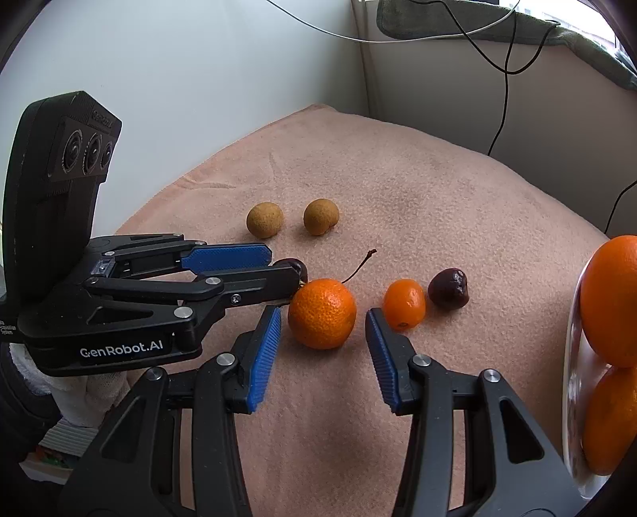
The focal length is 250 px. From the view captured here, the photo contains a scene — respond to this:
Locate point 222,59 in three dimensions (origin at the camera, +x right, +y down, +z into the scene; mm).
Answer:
(-123, -241, 218)

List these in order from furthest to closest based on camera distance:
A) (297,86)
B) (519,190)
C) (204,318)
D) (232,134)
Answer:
(297,86), (232,134), (519,190), (204,318)

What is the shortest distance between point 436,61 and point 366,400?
43.0 centimetres

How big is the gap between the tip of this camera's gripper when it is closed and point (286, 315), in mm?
27

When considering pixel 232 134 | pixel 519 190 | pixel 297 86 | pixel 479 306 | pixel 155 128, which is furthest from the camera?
pixel 297 86

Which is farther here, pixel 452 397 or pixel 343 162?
pixel 343 162

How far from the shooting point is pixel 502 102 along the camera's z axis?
227mm

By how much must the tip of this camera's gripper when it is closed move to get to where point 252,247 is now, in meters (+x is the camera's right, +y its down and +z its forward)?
(-0.045, -0.039, 0.025)

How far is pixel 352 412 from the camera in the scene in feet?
0.34

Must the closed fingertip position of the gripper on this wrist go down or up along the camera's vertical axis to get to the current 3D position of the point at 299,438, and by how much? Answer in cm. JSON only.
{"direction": "down", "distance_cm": 5.9}

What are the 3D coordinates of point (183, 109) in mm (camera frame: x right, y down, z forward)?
(-166, -172, 226)

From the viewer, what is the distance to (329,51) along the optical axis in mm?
309

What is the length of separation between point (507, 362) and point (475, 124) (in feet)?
1.15

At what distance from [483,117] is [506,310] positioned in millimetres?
313

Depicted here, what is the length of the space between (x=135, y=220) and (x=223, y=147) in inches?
6.02

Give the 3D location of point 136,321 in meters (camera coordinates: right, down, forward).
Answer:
(-0.061, 0.023, 0.062)

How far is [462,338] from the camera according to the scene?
115mm

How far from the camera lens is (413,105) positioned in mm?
356

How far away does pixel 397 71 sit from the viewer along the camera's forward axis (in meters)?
0.33

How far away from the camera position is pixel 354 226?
0.18 meters

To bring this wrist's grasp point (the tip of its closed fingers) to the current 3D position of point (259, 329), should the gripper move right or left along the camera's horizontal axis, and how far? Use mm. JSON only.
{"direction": "left", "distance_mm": 26}

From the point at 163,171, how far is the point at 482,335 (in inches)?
13.99

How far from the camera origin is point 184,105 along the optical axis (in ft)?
0.73

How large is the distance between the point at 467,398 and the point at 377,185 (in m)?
0.18

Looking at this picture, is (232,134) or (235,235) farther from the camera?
(232,134)

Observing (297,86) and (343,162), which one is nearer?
(343,162)

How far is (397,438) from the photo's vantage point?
9.0cm
